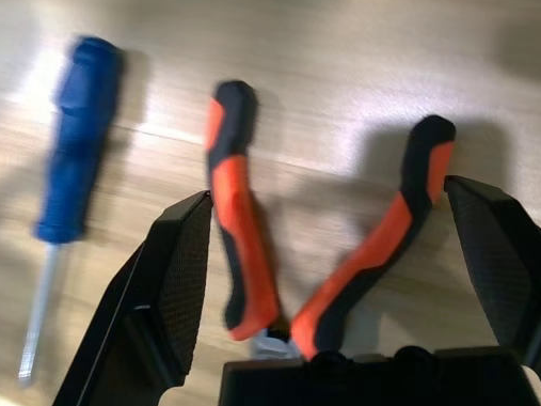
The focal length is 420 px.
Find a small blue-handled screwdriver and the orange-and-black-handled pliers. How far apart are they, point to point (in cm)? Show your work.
Small blue-handled screwdriver: at (67, 185), depth ≈ 18.2 cm
Orange-and-black-handled pliers: at (340, 287), depth ≈ 16.1 cm
Offset across the image ≈ 12.3 cm
Depth offset = 18.2 - 16.1 = 2.1 cm
Total distance = √(offset across the image² + depth offset²) = √(12.3² + 2.1²) = 12.5 cm
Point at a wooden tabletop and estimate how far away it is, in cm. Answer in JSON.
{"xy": [419, 14], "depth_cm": 17.3}
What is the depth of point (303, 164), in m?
0.182
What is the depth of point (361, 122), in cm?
17.7
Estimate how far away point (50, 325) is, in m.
0.194
